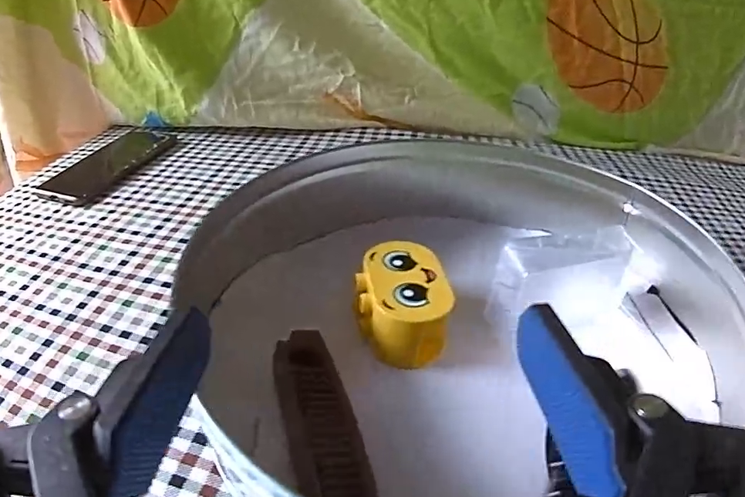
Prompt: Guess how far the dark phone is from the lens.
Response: 41 cm.

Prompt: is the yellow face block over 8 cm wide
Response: no

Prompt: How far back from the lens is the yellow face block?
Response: Its depth is about 21 cm.

